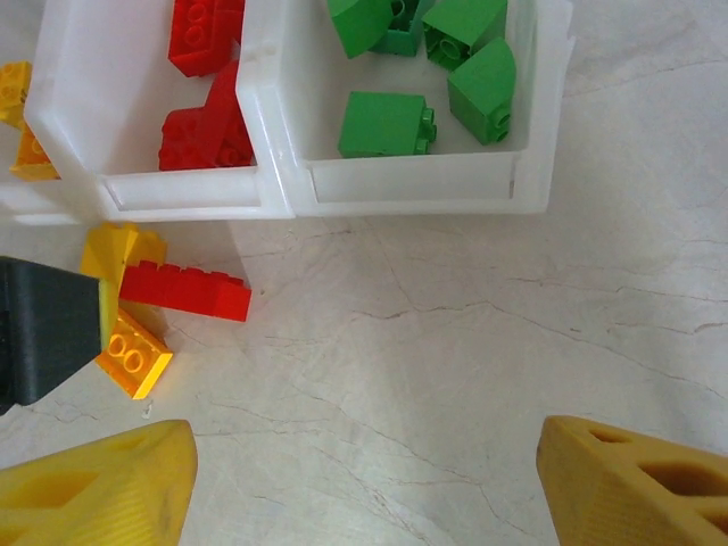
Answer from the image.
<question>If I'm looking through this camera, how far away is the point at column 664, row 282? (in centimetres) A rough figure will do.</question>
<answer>Around 20 centimetres.</answer>
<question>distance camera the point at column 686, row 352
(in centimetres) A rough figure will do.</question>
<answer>Looks like 20 centimetres.</answer>
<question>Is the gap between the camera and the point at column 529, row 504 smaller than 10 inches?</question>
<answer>Yes.</answer>
